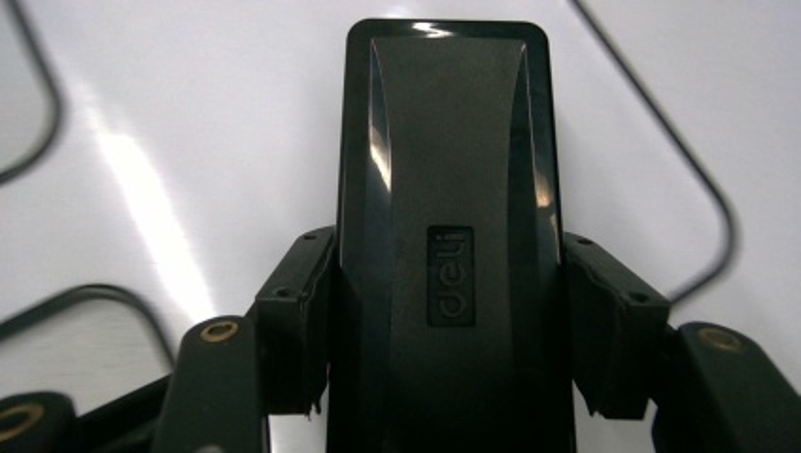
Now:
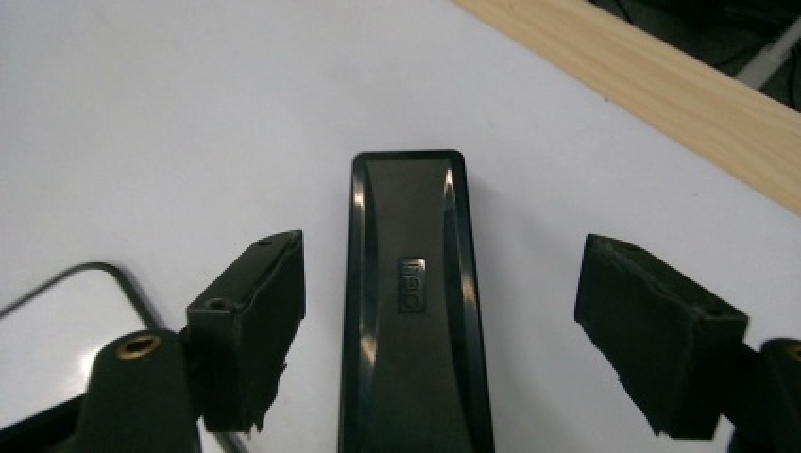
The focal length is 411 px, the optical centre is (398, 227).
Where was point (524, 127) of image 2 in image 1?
out of view
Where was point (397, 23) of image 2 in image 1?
out of view
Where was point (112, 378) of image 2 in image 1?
on the gripper
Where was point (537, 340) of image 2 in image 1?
out of view
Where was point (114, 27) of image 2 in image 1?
out of view
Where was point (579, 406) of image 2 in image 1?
out of view
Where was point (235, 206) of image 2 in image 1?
out of view
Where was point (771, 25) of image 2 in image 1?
out of view
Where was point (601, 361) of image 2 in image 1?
out of view
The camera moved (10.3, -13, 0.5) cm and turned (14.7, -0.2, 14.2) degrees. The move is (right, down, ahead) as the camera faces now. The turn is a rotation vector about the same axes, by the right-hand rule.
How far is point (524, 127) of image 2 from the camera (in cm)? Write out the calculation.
Match in image 1: out of view, so can't triangulate
Depth ≈ 21.6 cm
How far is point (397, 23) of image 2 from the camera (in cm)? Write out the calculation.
Match in image 1: out of view, so can't triangulate
Depth ≈ 25.8 cm
